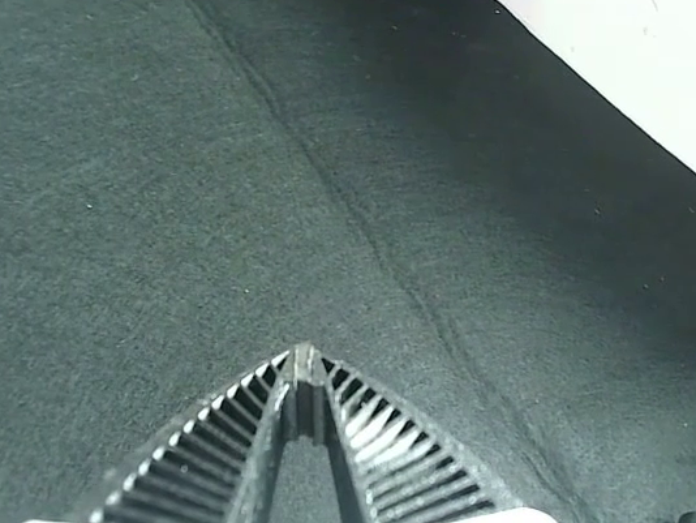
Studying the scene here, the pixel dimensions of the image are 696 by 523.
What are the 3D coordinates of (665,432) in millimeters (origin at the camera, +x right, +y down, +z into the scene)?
(134, 72, 244)

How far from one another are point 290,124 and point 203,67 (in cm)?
5.7

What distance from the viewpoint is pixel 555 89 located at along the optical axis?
42.4cm

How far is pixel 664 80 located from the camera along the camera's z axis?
1.521 ft

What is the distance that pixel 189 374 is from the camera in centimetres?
20.3

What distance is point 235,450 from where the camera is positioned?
9.3 cm

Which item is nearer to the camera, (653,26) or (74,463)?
(74,463)

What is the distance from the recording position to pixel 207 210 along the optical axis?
252 mm

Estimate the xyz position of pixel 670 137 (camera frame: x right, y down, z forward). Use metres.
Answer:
(0.258, -0.099, 0.468)

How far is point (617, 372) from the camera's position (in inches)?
10.19

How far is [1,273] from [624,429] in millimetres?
245

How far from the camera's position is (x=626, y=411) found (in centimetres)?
24.5

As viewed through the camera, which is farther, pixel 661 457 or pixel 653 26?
pixel 653 26

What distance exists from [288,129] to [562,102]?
21.8 centimetres

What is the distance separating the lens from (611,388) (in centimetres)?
25.2

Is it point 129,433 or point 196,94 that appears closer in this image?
point 129,433

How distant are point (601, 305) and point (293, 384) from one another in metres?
0.217

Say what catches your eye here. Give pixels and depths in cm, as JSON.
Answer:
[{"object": "black table", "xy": [145, 159], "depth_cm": 26.1}]
